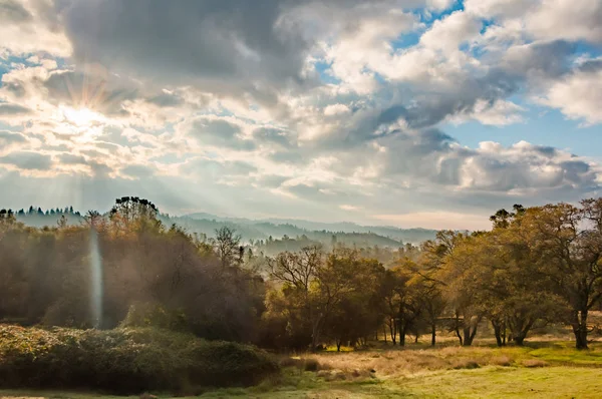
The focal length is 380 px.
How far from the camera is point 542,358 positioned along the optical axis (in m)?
29.5

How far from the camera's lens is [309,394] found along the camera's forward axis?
1838cm

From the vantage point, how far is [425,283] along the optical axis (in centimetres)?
5069

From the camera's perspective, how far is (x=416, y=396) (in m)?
17.4

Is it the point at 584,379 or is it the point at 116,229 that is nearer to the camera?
the point at 584,379

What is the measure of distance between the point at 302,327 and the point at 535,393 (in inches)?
1382

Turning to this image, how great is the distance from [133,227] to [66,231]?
1188 cm

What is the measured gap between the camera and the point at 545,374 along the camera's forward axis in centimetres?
2122

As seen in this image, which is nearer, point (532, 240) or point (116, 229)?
point (532, 240)

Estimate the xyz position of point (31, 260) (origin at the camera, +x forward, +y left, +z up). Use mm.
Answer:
(54094, 37996, -8561)

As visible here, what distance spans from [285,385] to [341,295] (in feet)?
88.5

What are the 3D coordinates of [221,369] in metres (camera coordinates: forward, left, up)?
(22.64, 4.71, -10.04)

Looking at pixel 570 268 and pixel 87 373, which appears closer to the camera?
pixel 87 373

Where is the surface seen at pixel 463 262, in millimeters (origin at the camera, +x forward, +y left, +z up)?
(42656, -18022, -6974)

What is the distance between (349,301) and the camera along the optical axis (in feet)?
168

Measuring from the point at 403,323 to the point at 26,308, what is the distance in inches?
2048

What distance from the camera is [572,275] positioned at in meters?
35.3

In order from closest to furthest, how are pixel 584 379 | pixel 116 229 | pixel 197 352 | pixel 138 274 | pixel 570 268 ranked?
1. pixel 584 379
2. pixel 197 352
3. pixel 570 268
4. pixel 138 274
5. pixel 116 229

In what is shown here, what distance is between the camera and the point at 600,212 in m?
35.5

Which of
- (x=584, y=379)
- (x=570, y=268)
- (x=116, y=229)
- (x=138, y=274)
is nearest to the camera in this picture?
(x=584, y=379)

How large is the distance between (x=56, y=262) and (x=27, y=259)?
599cm

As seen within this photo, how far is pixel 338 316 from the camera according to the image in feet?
169

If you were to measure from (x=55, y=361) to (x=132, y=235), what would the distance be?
36.7 m
